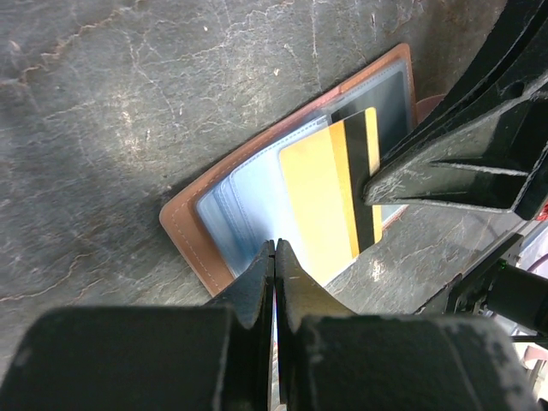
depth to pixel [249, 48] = 13 cm
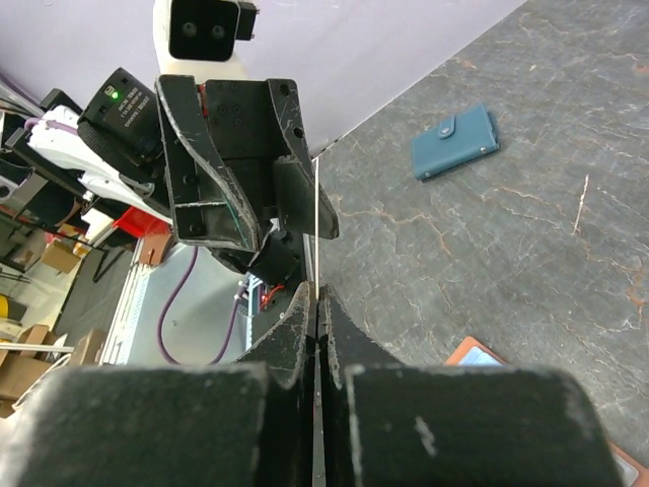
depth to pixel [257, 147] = 27 cm
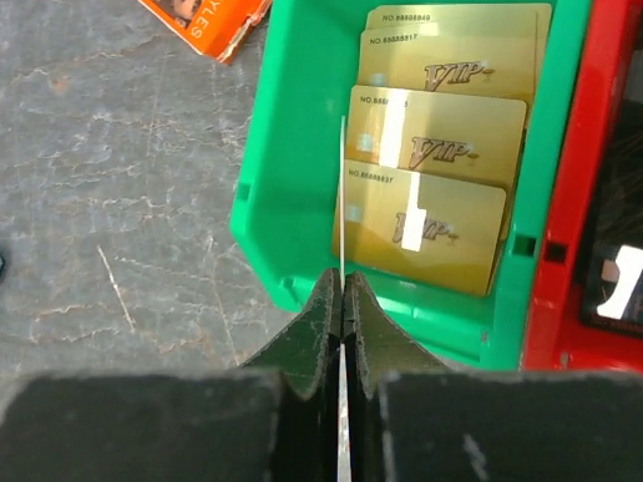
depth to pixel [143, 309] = 34 cm
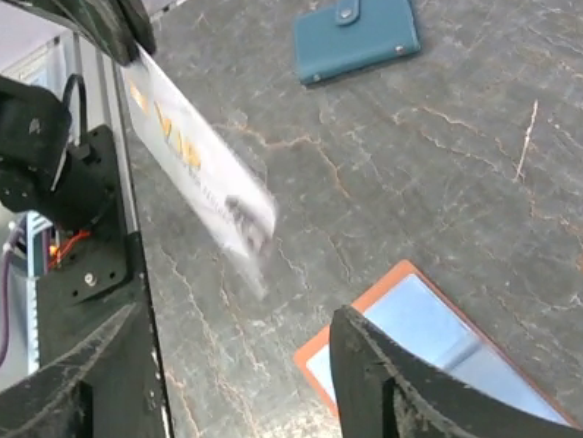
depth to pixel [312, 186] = 47 cm
